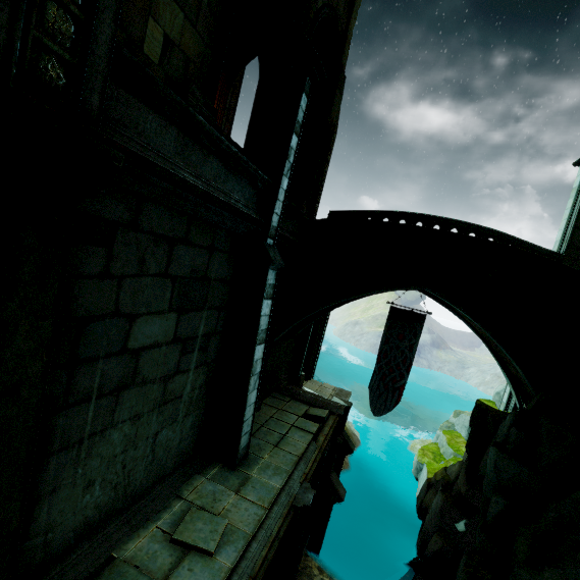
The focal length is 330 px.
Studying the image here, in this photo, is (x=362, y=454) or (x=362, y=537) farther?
(x=362, y=454)

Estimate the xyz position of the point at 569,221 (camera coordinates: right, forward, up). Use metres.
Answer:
(10.62, 12.34, 2.59)

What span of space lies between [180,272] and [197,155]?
1910 mm

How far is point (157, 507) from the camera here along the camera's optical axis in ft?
20.3

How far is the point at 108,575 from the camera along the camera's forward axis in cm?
471

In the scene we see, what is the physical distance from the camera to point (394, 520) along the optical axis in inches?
673

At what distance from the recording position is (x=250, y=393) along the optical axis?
26.1 ft

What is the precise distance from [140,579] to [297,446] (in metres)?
5.41

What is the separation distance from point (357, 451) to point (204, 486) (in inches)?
724

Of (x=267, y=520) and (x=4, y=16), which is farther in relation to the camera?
(x=267, y=520)

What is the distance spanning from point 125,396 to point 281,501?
13.9ft

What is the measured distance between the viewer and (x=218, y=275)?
6.83 m

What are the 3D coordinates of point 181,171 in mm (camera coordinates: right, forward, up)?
(-1587, 4899, 1733)

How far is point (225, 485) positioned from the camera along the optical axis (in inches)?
285

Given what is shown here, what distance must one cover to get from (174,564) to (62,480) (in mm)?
2367

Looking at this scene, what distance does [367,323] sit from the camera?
67.8 m

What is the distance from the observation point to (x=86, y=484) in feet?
15.8

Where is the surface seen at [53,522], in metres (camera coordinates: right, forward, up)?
(-3.25, 4.41, -3.20)

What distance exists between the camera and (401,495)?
19365 millimetres

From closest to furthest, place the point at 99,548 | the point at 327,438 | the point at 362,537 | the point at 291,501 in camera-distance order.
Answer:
1. the point at 99,548
2. the point at 291,501
3. the point at 327,438
4. the point at 362,537

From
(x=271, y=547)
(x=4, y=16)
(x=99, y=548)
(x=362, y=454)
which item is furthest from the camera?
(x=362, y=454)

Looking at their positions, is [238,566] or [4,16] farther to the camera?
[238,566]

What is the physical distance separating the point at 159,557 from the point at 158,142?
6430 mm
